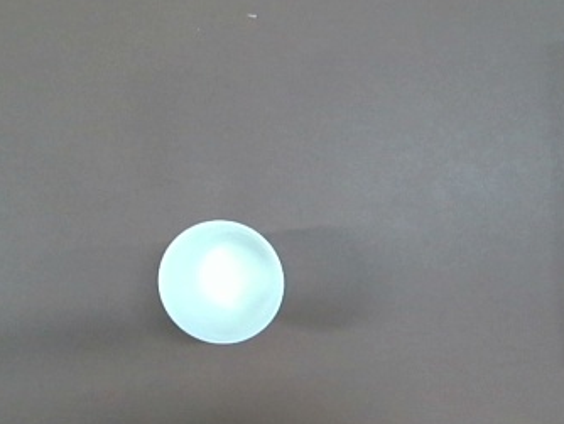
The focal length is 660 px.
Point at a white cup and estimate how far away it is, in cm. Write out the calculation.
Position in the image: (218, 274)
Edges: (159, 282), (282, 282)
Size in the image = 282 - 159 = 123 px
Actual size ~ 7.6 cm
Depth = focal length * actual size / size in the image = 660 * 7.6 / 123 = 40.8 cm
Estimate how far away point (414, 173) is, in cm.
47.4
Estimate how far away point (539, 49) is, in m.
0.465
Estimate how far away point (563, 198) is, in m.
0.477
